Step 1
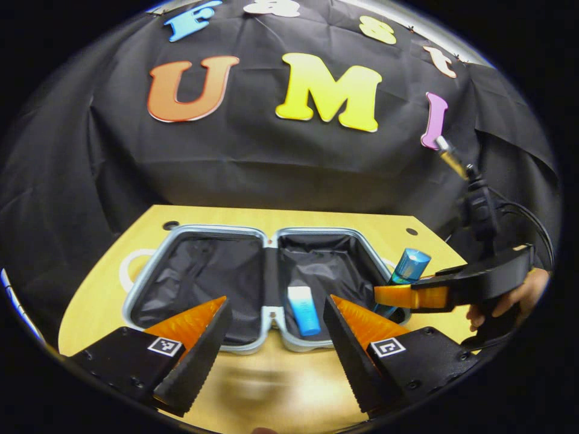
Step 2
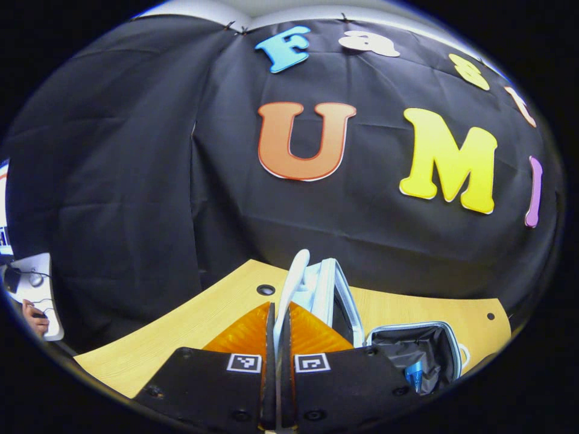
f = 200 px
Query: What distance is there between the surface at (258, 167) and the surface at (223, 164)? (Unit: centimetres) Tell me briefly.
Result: I'd say 13.5 cm.
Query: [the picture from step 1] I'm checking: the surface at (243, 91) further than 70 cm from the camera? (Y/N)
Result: N.
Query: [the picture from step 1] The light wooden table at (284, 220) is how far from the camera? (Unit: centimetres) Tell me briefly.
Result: Roughly 62.1 cm from the viewpoint.
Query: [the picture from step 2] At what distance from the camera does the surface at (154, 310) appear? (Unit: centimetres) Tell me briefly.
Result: Estimated at 63.8 cm.
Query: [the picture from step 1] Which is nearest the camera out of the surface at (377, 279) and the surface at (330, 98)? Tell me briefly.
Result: Should be the surface at (377, 279).
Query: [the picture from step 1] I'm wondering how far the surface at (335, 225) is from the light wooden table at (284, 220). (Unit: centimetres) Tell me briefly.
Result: Around 16.7 cm.
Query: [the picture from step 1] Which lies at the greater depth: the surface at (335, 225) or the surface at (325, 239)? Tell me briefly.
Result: Farther: the surface at (335, 225)
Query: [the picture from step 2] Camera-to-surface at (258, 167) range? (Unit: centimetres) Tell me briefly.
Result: I'd say 60.9 cm.
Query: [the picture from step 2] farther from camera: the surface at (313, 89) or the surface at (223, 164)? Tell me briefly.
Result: The surface at (223, 164) is more distant.
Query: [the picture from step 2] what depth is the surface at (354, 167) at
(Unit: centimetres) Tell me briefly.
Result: Approximately 49.7 cm.
